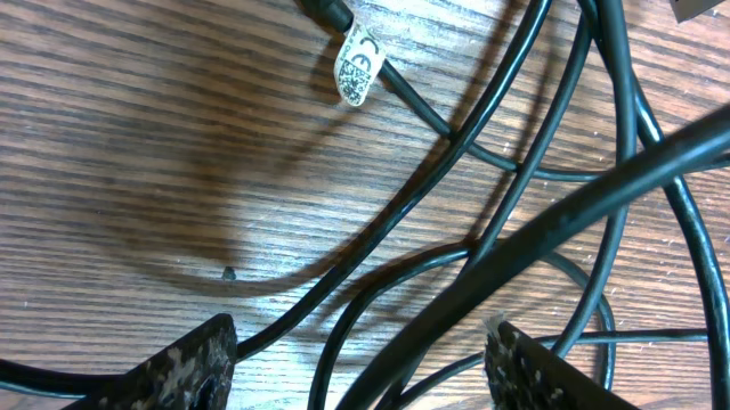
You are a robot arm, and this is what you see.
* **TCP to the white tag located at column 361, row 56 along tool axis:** 2 cm.
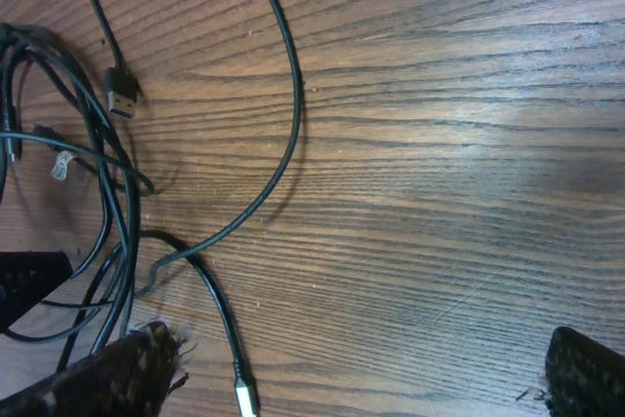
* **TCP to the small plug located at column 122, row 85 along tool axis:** 15 cm.
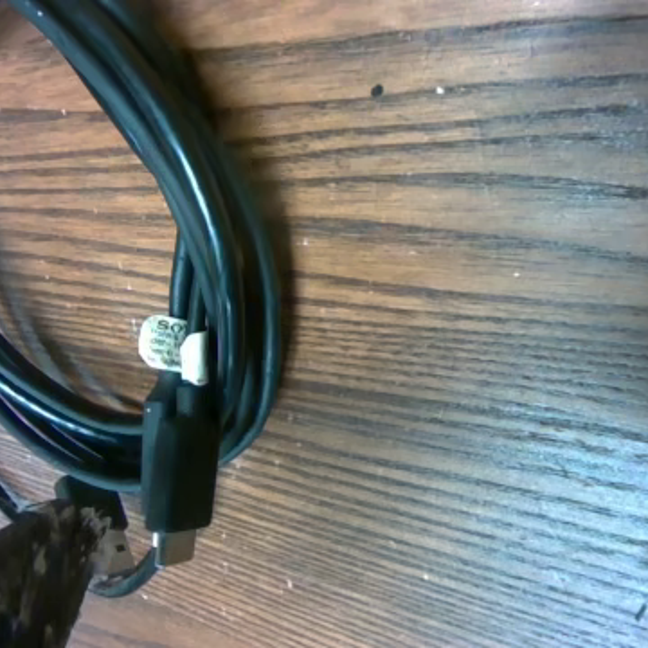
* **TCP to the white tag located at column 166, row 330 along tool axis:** 4 cm.
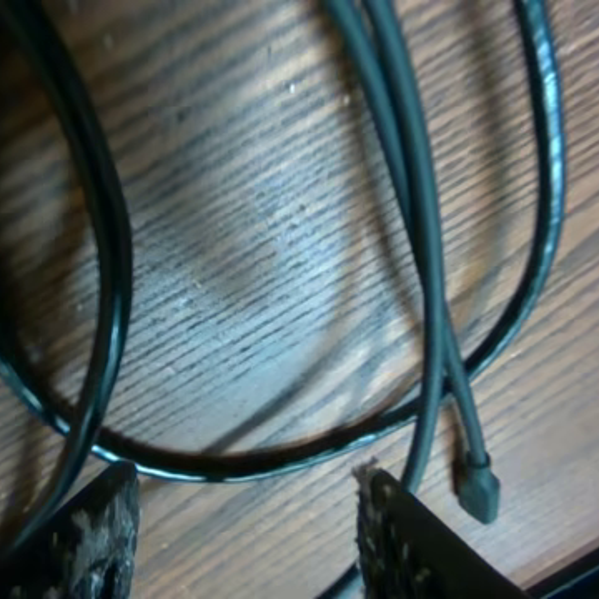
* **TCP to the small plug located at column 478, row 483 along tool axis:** 6 cm.
